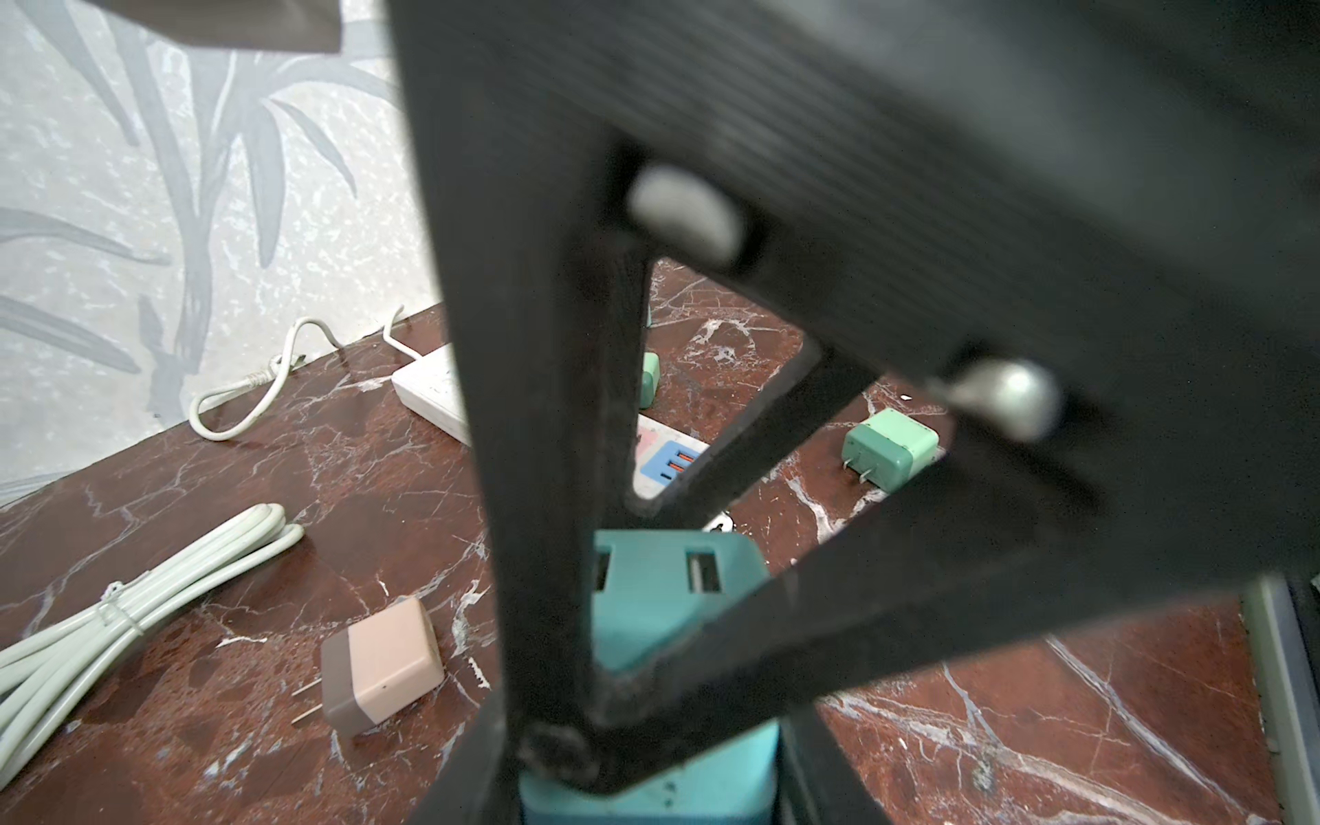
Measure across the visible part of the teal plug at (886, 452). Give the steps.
Physical span ~ 5.0 cm
Edge pixels: (871, 482), (907, 416)
Span in the image = sqrt((907 - 871)**2 + (482 - 416)**2) = 75 px
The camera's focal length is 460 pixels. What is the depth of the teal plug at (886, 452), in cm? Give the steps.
Depth = focal length * physical span / span in the image = 460 * 5.0 / 75 = 30.7 cm
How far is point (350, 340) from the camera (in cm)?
55.0
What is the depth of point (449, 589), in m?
0.273
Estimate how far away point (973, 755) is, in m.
0.193
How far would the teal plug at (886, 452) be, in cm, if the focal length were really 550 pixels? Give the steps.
Depth = focal length * physical span / span in the image = 550 * 5.0 / 75 = 36.7 cm
